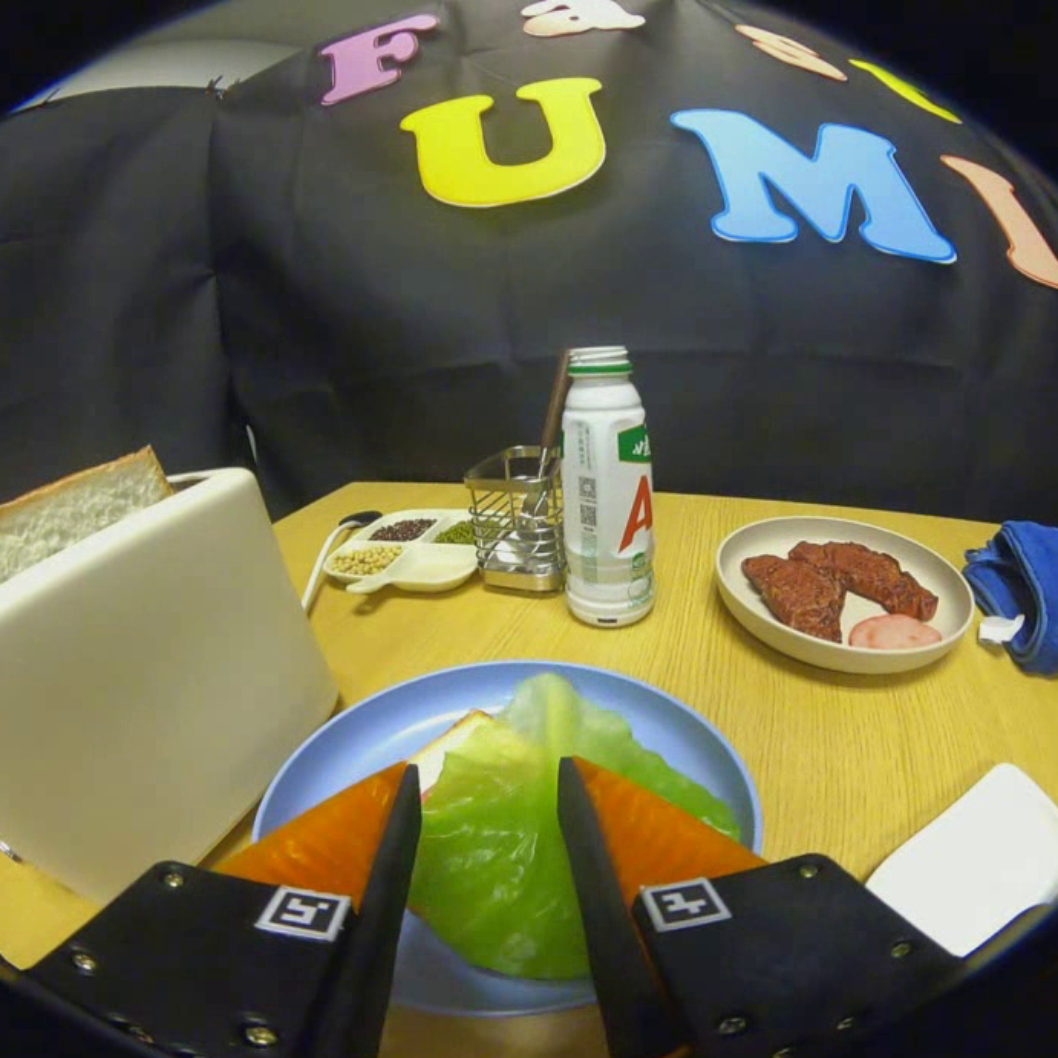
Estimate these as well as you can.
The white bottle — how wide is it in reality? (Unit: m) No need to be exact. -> 0.06
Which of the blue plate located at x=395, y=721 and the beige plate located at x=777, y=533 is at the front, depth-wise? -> blue plate
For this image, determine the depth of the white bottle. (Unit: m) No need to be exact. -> 0.28
